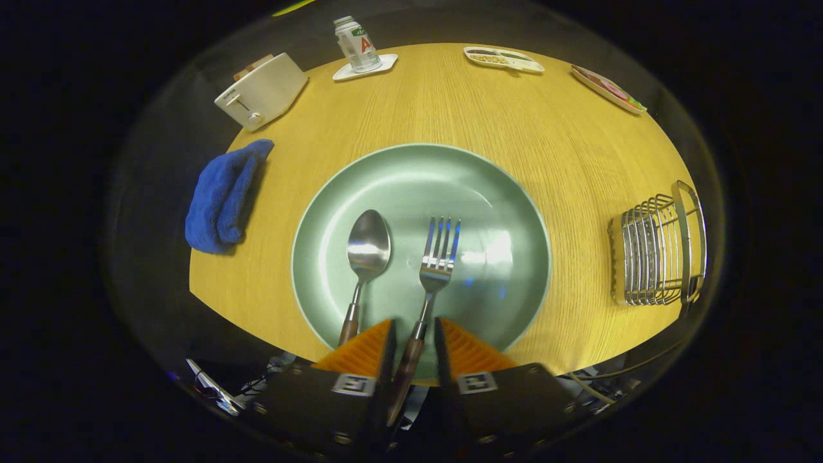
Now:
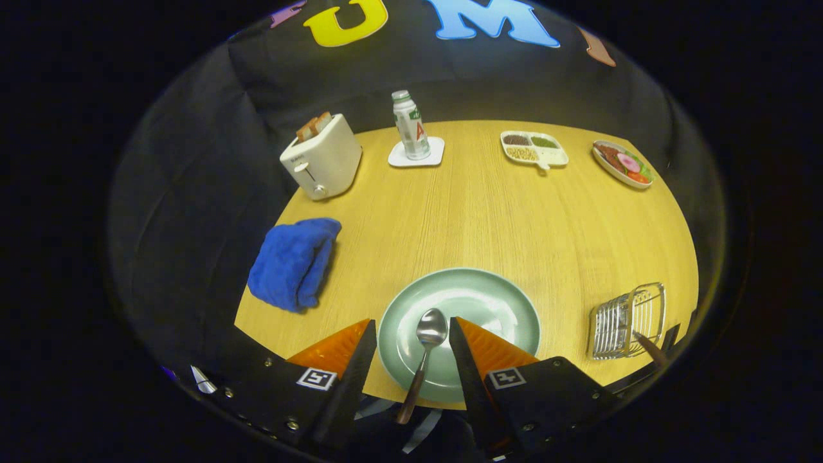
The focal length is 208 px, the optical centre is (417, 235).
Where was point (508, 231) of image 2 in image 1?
[475, 116]
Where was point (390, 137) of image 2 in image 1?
[339, 64]
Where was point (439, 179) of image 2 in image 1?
[388, 81]
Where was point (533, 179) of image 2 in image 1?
[505, 78]
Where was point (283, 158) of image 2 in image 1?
[217, 99]
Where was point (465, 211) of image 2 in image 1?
[417, 102]
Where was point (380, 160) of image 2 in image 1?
[324, 81]
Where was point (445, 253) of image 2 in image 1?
[390, 143]
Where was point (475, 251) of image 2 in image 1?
[430, 136]
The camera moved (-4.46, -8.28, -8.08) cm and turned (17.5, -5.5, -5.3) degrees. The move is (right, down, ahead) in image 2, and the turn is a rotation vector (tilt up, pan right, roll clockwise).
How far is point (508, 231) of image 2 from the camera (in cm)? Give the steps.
Match in image 1: (475, 116)
Lens distortion: too large to triangulate
Estimated depth: about 31.3 cm
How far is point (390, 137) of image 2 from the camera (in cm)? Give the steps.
Match in image 1: (339, 64)
Lens distortion: too large to triangulate
Estimated depth: about 58.2 cm
